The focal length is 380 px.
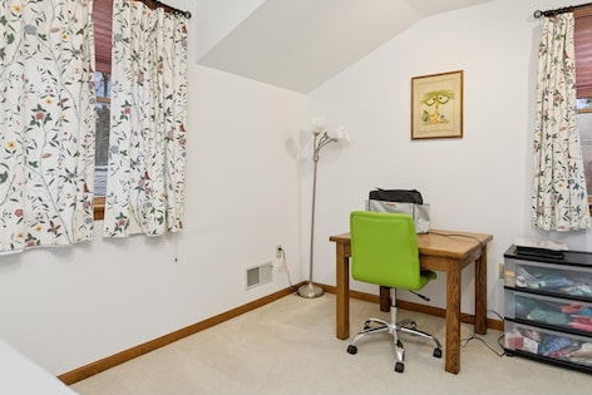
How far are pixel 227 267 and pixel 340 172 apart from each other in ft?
4.51

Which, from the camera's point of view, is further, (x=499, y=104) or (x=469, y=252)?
(x=499, y=104)

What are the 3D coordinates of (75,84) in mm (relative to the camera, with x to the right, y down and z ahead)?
(-1196, -622, 2126)

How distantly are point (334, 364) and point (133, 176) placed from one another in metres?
1.71

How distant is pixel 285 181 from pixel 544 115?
2.23 metres

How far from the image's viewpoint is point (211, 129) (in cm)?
299

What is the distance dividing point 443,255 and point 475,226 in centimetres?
88

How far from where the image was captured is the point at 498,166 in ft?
9.43

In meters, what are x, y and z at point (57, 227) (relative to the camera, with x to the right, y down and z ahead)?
(-1.26, 0.15, 2.13)

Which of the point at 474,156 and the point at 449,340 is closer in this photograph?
the point at 449,340

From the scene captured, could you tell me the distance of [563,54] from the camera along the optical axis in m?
2.45

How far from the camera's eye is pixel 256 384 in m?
2.26

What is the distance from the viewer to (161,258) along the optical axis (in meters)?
2.72

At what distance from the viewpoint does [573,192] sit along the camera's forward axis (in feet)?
8.03

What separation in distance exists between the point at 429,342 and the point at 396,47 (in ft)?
7.99

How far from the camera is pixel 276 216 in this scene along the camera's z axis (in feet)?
12.0

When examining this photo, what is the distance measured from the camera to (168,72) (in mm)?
2576

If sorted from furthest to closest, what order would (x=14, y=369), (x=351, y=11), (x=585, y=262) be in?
(x=351, y=11) > (x=585, y=262) > (x=14, y=369)

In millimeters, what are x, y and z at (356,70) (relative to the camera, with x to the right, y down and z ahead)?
(581, -1205, 3530)

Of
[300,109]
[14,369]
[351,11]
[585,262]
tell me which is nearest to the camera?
[14,369]

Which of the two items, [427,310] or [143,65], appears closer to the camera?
[143,65]

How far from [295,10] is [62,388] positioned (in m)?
2.47

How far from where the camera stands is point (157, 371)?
2417 millimetres
